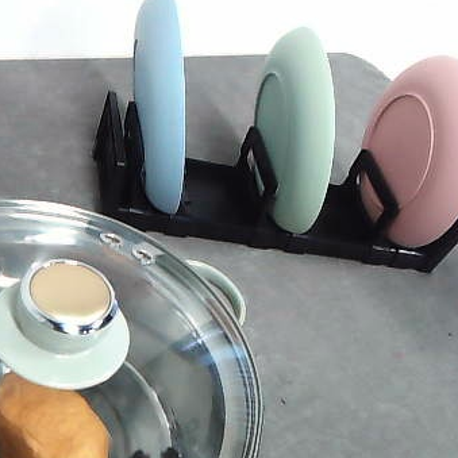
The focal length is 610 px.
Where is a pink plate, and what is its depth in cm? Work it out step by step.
Pixel: (423, 138)
Edge pixels: (407, 69), (451, 223)
Span in the image = √((451 - 407)² + (223 - 69)²) = 160 px
Physical span ≈ 17.0 cm
Distance = focal length · physical span / span in the image = 610 · 17.0 / 160 = 64.8 cm
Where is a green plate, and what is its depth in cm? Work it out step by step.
Pixel: (295, 120)
Edge pixels: (295, 30), (295, 231)
Span in the image = 231 - 30 = 201 px
Physical span ≈ 19.1 cm
Distance = focal length · physical span / span in the image = 610 · 19.1 / 201 = 58.0 cm
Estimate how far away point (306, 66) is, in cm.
55.3
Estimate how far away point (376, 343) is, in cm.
63.3
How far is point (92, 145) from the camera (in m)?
0.71
